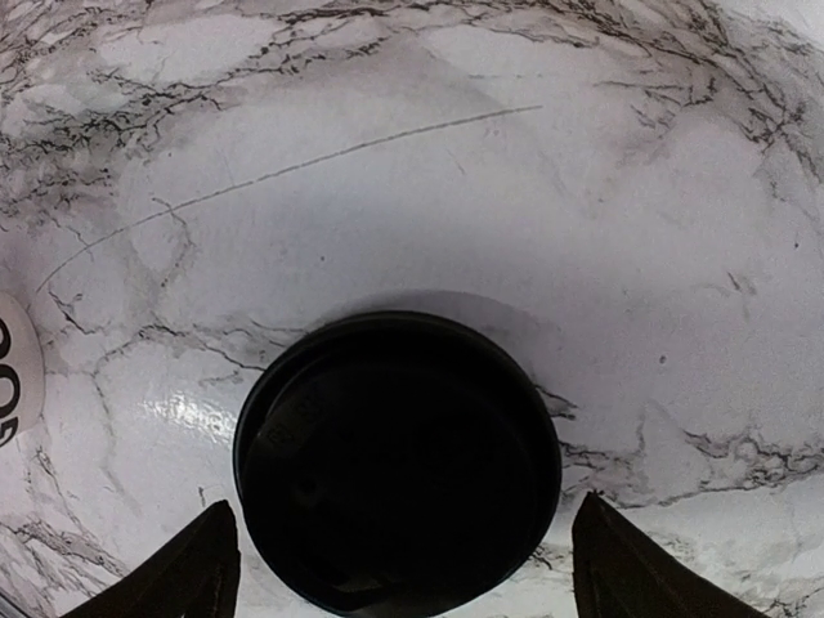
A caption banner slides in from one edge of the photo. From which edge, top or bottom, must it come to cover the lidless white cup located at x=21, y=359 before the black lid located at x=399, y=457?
top

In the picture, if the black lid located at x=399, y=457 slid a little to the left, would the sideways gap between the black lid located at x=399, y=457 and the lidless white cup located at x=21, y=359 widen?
no

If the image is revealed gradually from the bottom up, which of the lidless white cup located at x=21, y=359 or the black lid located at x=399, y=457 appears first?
the black lid

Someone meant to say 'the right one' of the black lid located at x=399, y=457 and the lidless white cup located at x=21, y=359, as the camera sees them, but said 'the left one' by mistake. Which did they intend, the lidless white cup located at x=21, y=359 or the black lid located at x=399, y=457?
the black lid

